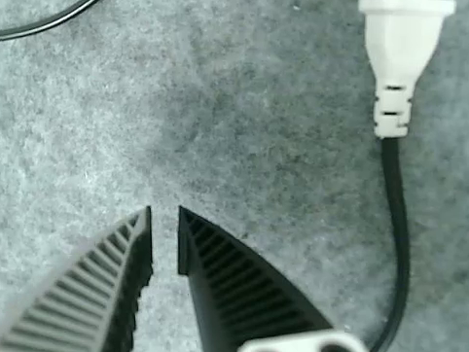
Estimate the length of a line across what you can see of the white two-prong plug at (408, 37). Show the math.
Actual span ≈ 2.0 cm
Opposite edges: (366, 21), (435, 47)
Apparent span = sqrt((435 - 366)^2 + (47 - 21)^2) = 74 px
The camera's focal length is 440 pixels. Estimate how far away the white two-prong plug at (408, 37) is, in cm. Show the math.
Depth = focal length * actual span / apparent span = 440 * 2.0 / 74 = 11.9 cm
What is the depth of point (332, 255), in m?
0.137
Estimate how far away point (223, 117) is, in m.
0.146
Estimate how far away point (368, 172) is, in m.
0.134
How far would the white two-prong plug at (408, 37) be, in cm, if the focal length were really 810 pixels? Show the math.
Depth = focal length * actual span / apparent span = 810 * 2.0 / 74 = 21.9 cm
